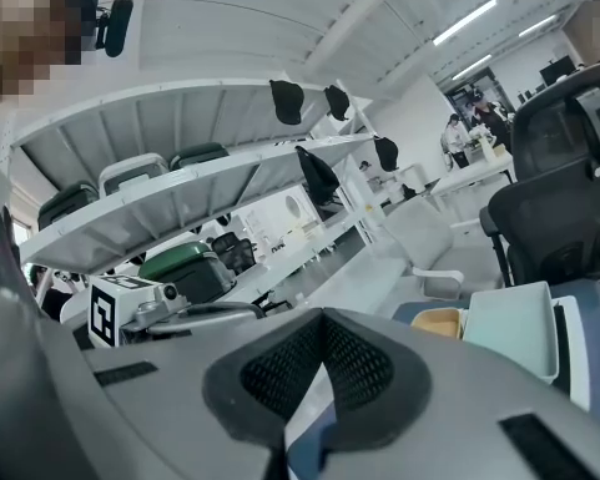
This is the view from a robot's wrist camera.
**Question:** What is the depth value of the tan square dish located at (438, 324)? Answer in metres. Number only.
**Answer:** 0.36

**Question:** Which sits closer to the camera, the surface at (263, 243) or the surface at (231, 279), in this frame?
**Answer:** surface at (231, 279)

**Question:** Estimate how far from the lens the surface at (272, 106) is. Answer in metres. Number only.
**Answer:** 1.05

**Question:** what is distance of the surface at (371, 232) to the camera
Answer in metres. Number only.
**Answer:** 1.75

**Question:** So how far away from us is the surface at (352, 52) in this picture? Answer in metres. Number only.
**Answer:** 1.78

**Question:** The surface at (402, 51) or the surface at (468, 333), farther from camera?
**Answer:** surface at (402, 51)

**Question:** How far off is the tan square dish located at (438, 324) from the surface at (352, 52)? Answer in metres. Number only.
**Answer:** 3.14

